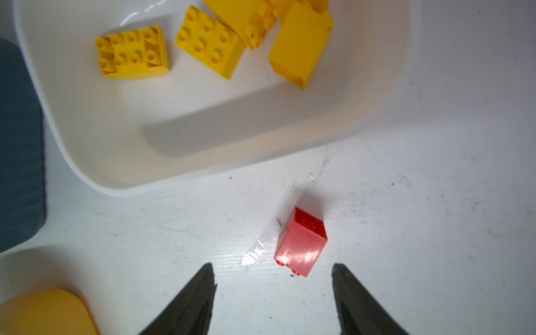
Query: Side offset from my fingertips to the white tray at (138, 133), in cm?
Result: 13.3 centimeters to the left.
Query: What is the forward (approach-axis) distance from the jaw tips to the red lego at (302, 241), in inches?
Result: About 2.0 inches.
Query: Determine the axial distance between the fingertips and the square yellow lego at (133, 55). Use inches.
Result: About 4.8 inches.
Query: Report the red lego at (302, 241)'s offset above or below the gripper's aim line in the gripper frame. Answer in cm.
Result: 3.4 centimeters down.
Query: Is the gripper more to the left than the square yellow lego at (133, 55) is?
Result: No.
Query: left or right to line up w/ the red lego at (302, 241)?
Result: Right.
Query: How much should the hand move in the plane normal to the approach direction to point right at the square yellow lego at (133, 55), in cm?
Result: 11.5 centimeters to the left and 9.5 centimeters up.
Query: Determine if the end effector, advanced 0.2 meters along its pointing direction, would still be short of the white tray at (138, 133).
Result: No.
